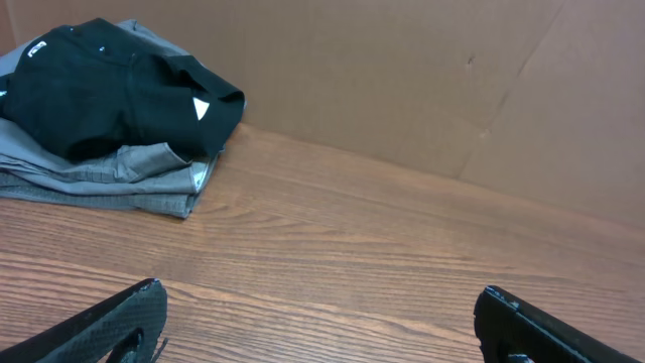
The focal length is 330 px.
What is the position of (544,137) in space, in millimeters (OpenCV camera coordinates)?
(435, -88, 640)

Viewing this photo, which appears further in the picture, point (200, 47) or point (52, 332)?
point (200, 47)

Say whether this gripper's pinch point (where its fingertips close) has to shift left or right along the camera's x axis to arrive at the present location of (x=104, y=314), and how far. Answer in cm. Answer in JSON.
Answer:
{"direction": "left", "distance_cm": 4.7}

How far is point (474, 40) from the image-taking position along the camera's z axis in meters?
0.538

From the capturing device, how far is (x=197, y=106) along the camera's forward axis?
0.377 meters

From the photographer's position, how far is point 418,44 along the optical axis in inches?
21.18

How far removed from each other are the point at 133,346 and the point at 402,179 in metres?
0.555

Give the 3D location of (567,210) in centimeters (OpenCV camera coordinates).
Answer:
(54.4, 6.2, 72.3)

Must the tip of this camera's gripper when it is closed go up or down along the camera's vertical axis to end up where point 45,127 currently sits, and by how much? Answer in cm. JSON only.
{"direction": "up", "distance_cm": 8.4}

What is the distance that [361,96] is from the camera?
581 millimetres

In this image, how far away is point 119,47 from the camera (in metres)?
0.399

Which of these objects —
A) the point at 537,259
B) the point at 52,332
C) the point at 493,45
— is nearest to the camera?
the point at 52,332

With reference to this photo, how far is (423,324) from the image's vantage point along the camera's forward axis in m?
0.324

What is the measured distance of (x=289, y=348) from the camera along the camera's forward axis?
0.261 meters

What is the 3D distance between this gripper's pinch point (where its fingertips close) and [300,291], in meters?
0.230

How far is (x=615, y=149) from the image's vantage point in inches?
26.01

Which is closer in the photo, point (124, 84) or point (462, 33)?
point (124, 84)

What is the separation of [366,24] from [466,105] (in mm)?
235

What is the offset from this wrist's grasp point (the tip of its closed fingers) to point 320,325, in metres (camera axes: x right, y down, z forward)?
(-0.002, 0.092, 0.193)

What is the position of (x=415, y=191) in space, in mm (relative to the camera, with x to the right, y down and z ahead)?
(161, 15, 575)

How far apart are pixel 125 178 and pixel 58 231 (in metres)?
0.071

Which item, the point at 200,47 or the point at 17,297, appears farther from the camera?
the point at 200,47

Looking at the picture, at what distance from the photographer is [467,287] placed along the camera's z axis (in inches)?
15.43

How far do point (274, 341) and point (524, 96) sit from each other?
596 mm

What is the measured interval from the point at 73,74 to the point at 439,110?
543 millimetres

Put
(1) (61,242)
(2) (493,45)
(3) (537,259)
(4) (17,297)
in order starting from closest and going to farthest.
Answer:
1. (4) (17,297)
2. (1) (61,242)
3. (3) (537,259)
4. (2) (493,45)

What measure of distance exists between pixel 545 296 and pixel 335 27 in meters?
0.489
